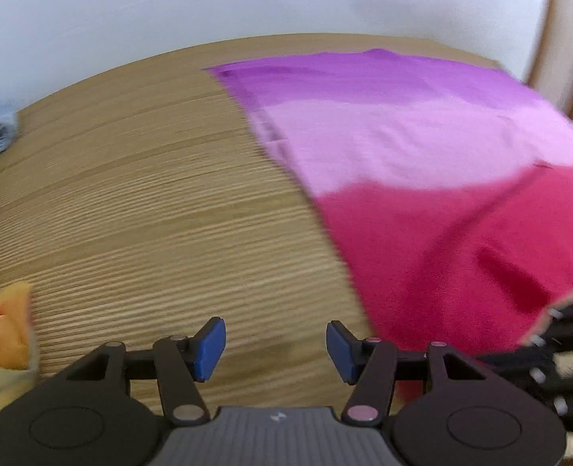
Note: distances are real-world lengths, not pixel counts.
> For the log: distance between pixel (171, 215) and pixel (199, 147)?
97 mm
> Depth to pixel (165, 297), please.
200 mm
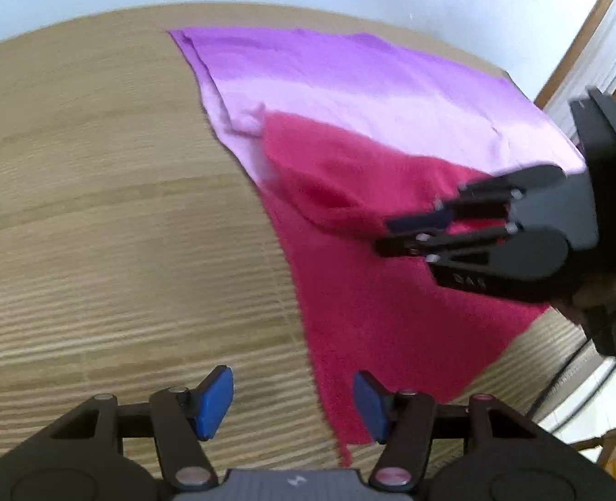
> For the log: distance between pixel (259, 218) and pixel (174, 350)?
118 mm
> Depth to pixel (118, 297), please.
197 mm
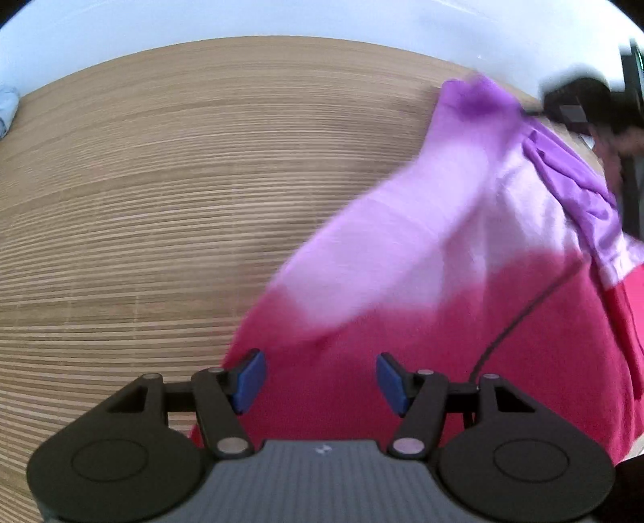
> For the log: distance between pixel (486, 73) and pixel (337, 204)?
682 mm
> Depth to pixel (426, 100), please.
363 mm
